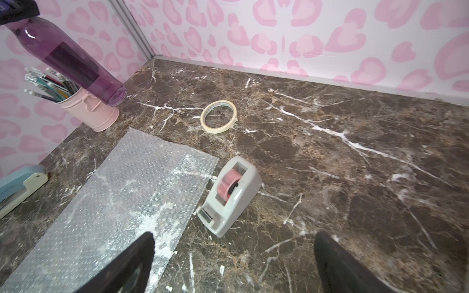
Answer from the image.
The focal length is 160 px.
After the wrist spins the camera half a turn around its viewing axis, where would the pale tape roll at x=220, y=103 be relative to the purple bottle at x=43, y=39: left or right?
A) left
B) right
Answer: A) left
Sweeping your eyes across the image from left to right, which do you reach first, the pale tape roll or the purple bottle at x=43, y=39?
A) the purple bottle
B) the pale tape roll
Answer: A) the purple bottle
A scan reads the image's pixels row by row starting from the bottom. Which does it reach first, the purple bottle at x=43, y=39 or the pale tape roll?
A) the pale tape roll
B) the purple bottle
Answer: A) the pale tape roll
If a waterline drawn on the image rose steadily from its bottom edge, which of the purple bottle at x=43, y=39 or the pale tape roll would it reach last?
A) the pale tape roll
B) the purple bottle
Answer: B) the purple bottle
